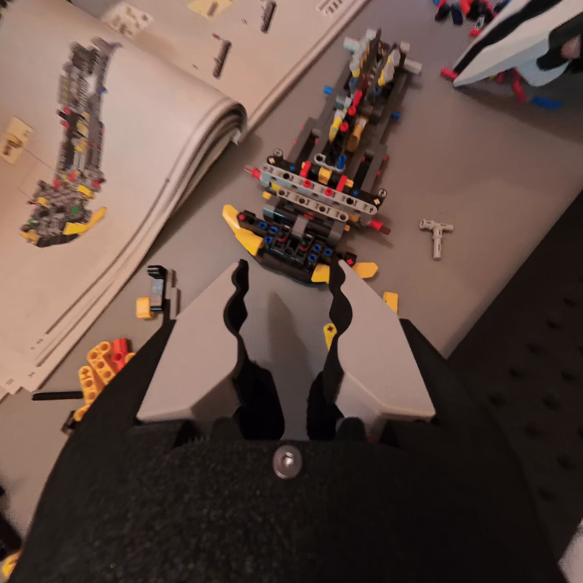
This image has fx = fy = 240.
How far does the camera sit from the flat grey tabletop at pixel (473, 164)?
Roughly 21 cm.
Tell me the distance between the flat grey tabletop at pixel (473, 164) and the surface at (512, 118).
Roughly 7 cm.
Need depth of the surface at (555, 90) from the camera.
Roughly 23 cm.
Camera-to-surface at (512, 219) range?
Roughly 20 cm.
